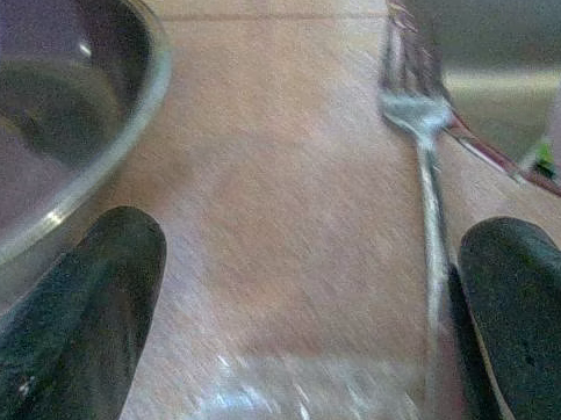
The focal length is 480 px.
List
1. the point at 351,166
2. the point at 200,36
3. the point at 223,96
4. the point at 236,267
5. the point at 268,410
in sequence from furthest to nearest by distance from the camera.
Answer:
1. the point at 200,36
2. the point at 223,96
3. the point at 351,166
4. the point at 236,267
5. the point at 268,410

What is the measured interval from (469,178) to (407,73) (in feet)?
0.21

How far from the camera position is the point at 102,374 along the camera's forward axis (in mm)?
70

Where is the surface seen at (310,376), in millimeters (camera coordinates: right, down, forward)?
(7, 38, 106)

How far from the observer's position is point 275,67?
19.4 cm

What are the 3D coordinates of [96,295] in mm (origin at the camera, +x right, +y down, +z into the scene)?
(-27, 13, 70)

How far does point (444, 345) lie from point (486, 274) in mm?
25

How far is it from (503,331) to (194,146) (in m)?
0.11

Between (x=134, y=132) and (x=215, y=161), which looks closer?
(x=134, y=132)

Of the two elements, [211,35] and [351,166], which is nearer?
[351,166]

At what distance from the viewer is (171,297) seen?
0.396ft

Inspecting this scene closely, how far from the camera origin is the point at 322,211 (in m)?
0.14

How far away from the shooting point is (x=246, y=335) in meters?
0.11

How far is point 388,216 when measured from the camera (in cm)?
13.8

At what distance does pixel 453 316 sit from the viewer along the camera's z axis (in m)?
0.11

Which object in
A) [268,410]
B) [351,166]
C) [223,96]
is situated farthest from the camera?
[223,96]

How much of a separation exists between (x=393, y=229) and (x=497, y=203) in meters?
0.03

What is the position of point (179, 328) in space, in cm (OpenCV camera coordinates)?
(-2.5, 2.9, 11.5)

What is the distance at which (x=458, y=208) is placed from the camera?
140 millimetres

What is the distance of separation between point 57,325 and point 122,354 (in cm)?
1.8

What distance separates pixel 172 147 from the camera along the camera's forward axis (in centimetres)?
16.0

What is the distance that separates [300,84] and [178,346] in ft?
0.38
